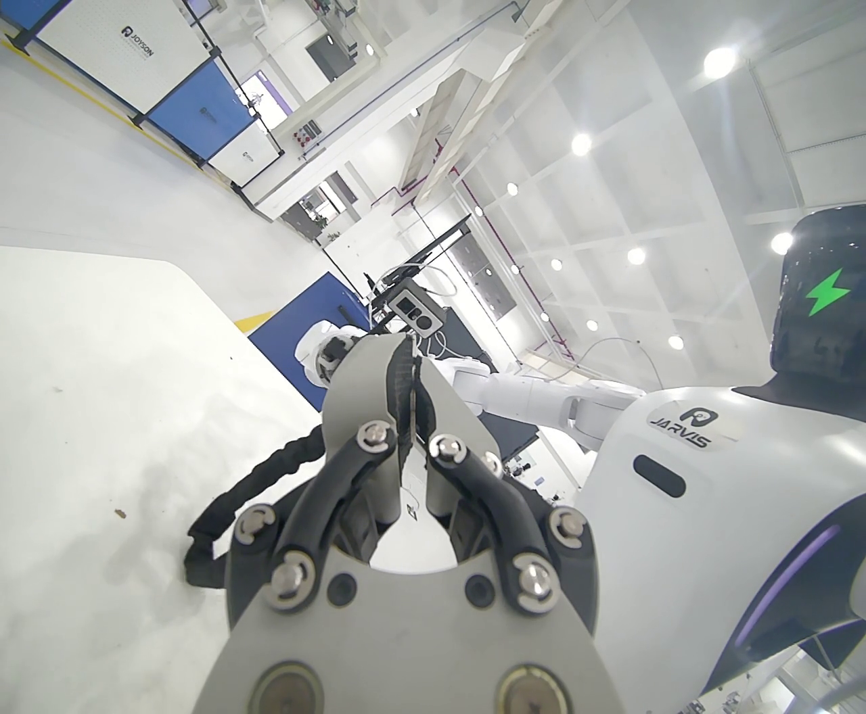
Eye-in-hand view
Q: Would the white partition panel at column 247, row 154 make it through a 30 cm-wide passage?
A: no
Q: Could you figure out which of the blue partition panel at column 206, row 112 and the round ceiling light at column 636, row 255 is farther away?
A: the round ceiling light
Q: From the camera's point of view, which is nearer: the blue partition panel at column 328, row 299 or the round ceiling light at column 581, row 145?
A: the blue partition panel
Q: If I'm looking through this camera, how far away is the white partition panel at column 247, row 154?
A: 453.5 cm
